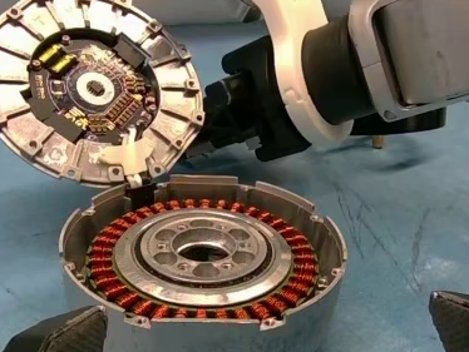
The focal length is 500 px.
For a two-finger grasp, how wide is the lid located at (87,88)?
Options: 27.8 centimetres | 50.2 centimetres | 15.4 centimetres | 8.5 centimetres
8.5 centimetres
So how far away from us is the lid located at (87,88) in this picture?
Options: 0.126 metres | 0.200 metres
0.200 metres
